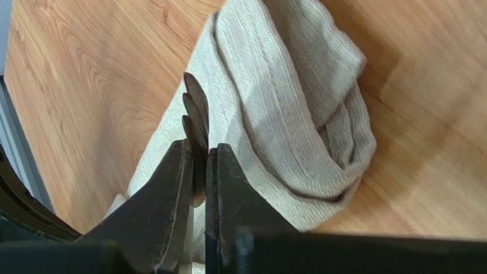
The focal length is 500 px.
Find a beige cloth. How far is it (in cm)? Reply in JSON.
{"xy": [275, 64], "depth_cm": 16.7}
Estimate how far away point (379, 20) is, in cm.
16.9
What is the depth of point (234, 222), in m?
0.088
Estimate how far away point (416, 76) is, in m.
0.159
